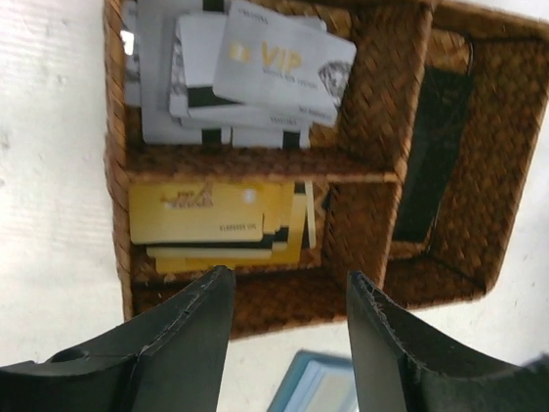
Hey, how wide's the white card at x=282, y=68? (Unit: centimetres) 5
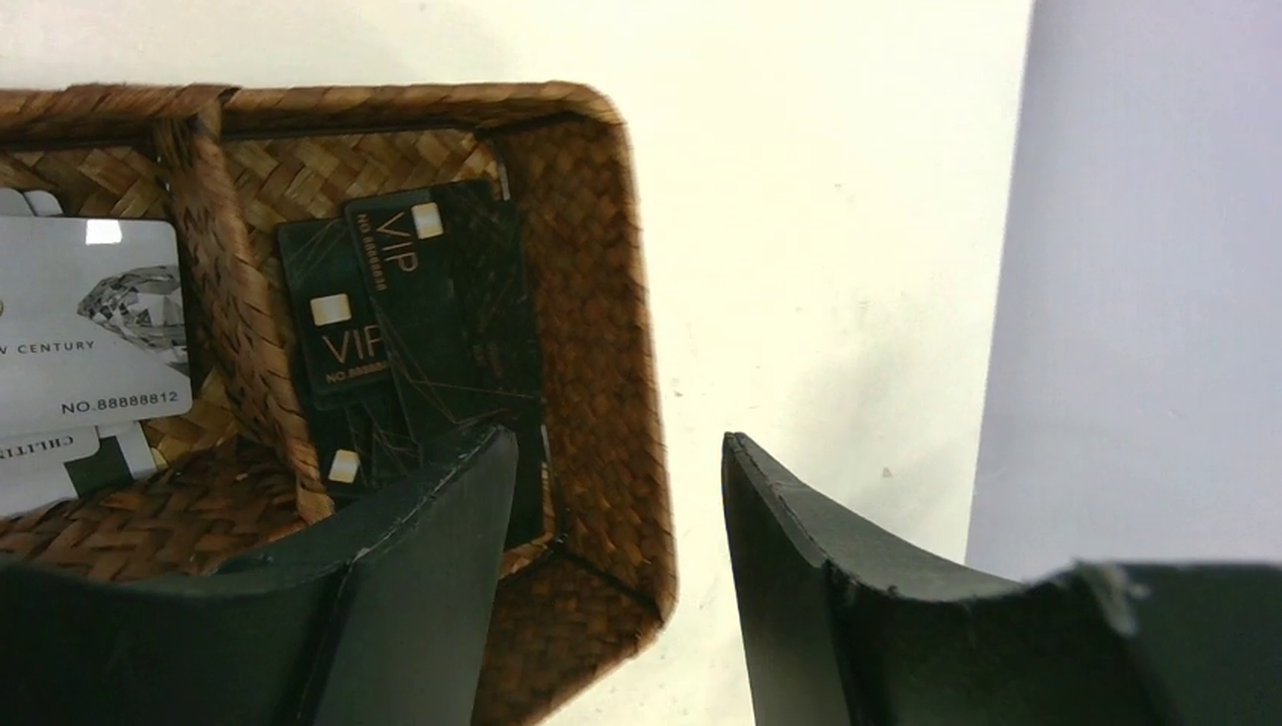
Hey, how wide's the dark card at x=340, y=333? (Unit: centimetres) 2
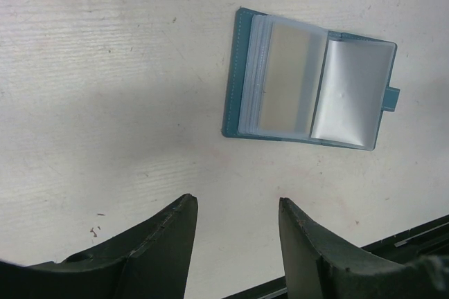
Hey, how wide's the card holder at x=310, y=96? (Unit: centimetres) 10
